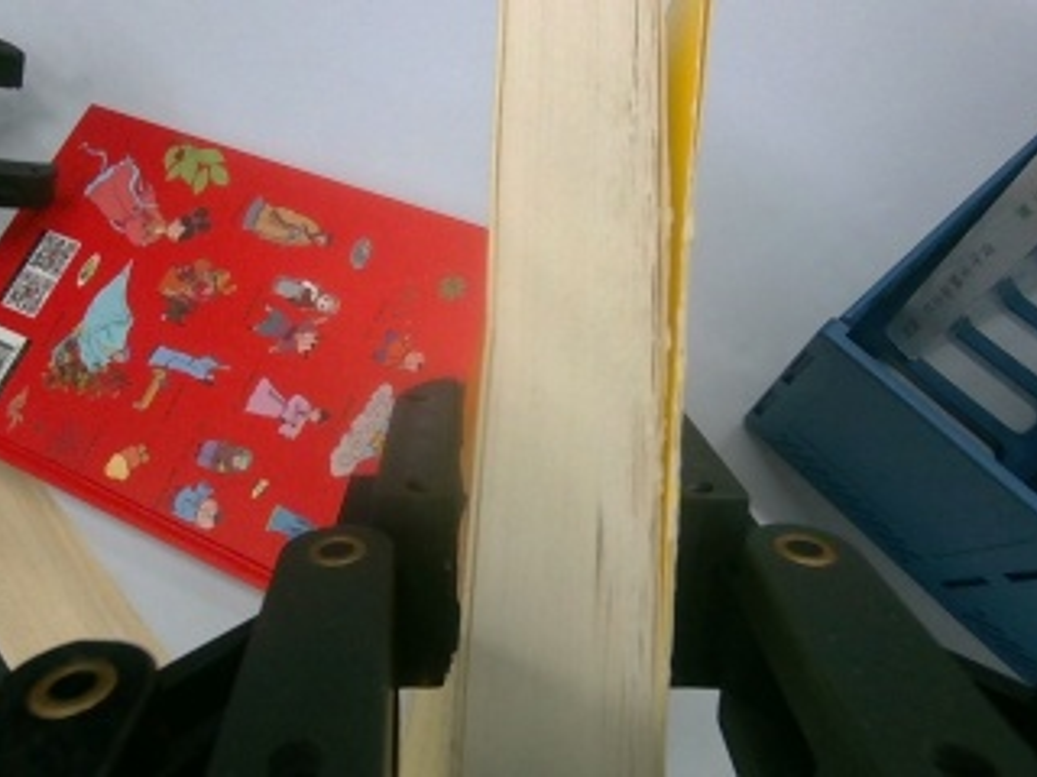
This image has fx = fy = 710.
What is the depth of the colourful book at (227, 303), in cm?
31.3
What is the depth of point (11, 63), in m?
0.353
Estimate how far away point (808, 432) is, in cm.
23.9
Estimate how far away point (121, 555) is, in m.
0.294
